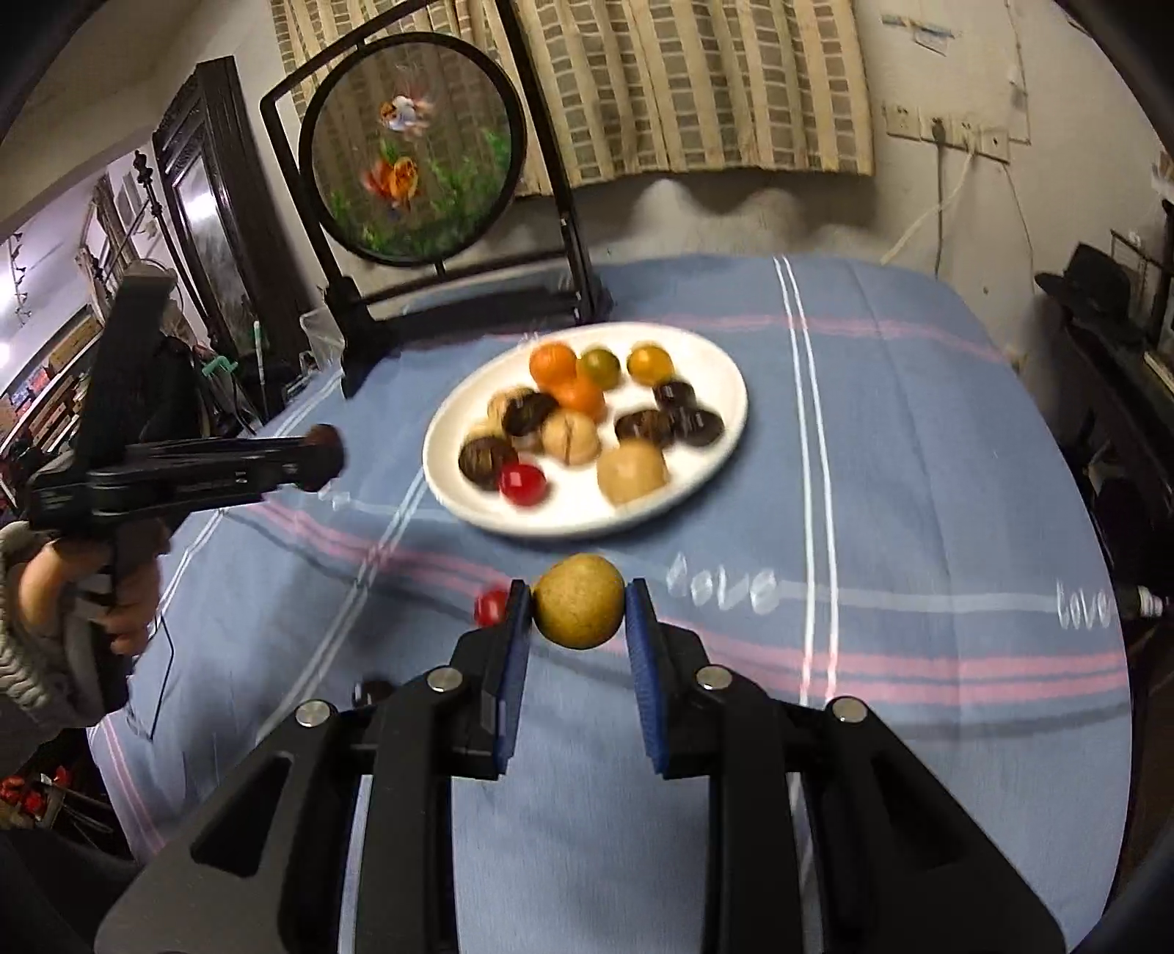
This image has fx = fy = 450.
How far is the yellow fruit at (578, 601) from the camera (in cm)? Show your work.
Real span ≈ 2.6 cm
Endpoints: (578, 554), (578, 649)
Apparent span = 649 - 554 = 95 px
Depth = focal length × real span / apparent span = 450 × 2.6 / 95 = 12.3 cm
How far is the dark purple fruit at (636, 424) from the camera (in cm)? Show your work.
Real span ≈ 4.2 cm
Endpoints: (616, 420), (673, 432)
Apparent span = √((673 - 616)² + (432 - 420)²) = 58 px
Depth = focal length × real span / apparent span = 450 × 4.2 / 58 = 32.6 cm
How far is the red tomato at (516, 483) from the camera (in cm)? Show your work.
Real span ≈ 3.3 cm
Endpoints: (498, 479), (545, 489)
Apparent span = √((545 - 498)² + (489 - 479)²) = 48 px
Depth = focal length × real span / apparent span = 450 × 3.3 / 48 = 30.9 cm
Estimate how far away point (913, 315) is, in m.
0.356
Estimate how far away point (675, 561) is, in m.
0.262
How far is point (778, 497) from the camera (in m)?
0.266
